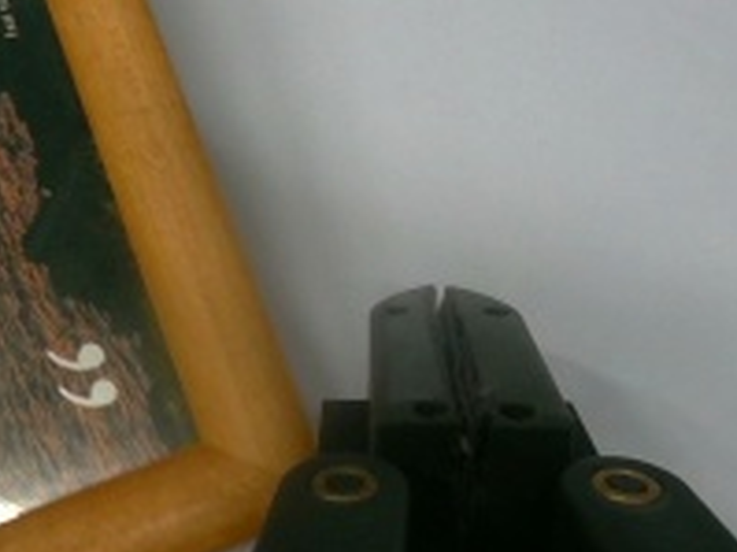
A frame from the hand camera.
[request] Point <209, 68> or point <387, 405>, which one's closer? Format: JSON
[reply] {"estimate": "point <387, 405>"}
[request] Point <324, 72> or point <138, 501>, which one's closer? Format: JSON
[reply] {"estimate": "point <138, 501>"}
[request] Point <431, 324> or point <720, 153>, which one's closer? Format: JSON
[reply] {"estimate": "point <431, 324>"}
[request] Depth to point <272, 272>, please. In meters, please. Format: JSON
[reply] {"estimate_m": 0.142}
